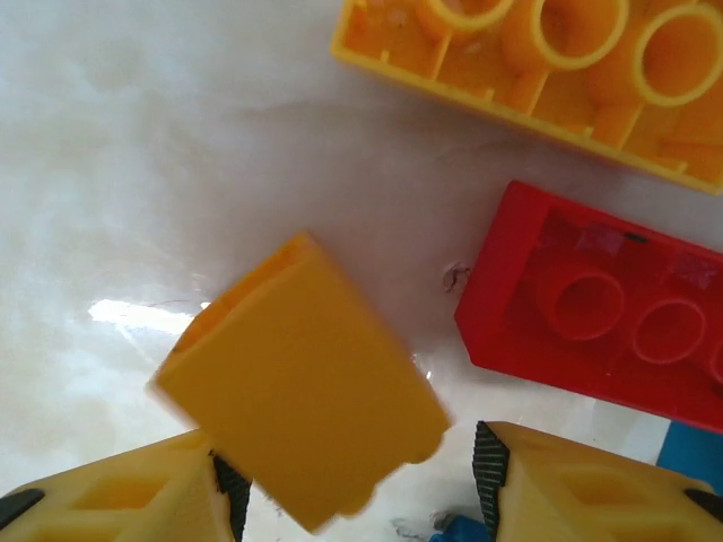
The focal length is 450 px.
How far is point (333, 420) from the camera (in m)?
0.07
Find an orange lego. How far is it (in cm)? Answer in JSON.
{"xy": [305, 392], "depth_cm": 6.9}
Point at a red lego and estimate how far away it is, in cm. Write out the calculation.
Position in the image: (585, 302)
Endpoints: (583, 393), (630, 223)
Size in the image = √((630 - 583)² + (393 - 223)²) = 176 px
Real size ≈ 3.2 cm
Depth = focal length · real size / size in the image = 450 · 3.2 / 176 = 8.2 cm
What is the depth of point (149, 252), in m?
0.10
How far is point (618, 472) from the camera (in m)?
0.07
